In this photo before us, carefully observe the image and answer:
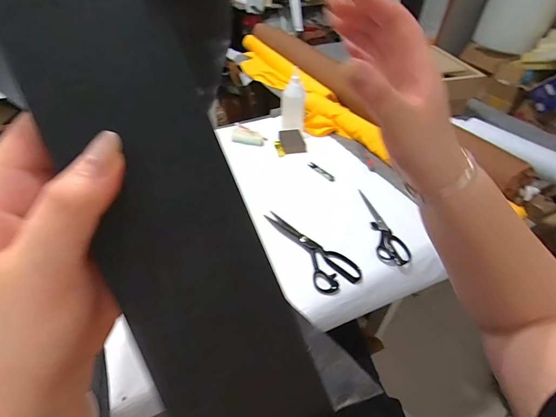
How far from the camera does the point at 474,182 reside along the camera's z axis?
0.277 meters

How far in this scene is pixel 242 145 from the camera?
968mm

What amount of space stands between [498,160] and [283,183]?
21.49 inches

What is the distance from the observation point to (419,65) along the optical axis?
0.793 ft

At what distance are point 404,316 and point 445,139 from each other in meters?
0.702

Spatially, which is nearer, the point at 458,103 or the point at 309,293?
the point at 309,293

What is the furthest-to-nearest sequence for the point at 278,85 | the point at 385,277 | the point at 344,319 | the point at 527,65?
the point at 527,65 → the point at 278,85 → the point at 385,277 → the point at 344,319

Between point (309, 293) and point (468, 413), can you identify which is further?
point (468, 413)

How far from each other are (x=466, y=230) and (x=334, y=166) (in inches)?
23.60

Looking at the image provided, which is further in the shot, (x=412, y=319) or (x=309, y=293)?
(x=412, y=319)

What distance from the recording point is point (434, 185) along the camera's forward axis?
0.278m

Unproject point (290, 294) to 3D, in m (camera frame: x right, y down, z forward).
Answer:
(0.025, 0.163, 0.601)

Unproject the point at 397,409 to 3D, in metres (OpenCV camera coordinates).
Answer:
(0.233, 0.394, 0.625)

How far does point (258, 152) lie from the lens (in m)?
0.963

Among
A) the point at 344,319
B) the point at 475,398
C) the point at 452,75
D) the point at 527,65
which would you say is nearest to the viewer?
the point at 344,319

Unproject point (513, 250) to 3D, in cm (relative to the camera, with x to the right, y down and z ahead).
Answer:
(22.9, 4.1, 31.0)

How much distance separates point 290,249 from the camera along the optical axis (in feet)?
2.210

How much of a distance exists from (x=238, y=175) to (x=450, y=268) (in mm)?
662

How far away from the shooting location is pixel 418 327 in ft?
2.696

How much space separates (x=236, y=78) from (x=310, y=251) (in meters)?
1.803

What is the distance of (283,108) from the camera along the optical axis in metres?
1.027

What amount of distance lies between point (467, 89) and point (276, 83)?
715mm

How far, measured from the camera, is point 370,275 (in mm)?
640
